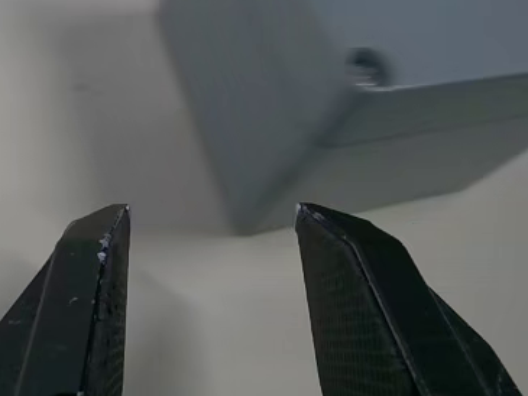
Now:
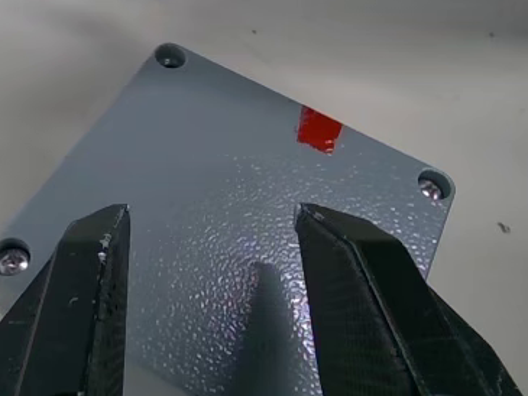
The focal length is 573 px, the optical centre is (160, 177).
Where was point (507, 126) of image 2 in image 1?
out of view
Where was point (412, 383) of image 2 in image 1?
on the gripper
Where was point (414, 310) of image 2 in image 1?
on the gripper
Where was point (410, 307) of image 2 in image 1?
on the gripper
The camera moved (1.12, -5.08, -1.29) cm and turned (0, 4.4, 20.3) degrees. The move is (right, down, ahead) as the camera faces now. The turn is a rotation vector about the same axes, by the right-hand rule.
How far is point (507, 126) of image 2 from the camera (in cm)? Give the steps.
Match in image 1: out of view, so can't triangulate
Depth ≈ 19.6 cm
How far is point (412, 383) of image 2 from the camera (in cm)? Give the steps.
Match in image 1: it moves with the camera, so can't triangulate
Depth ≈ 5.9 cm
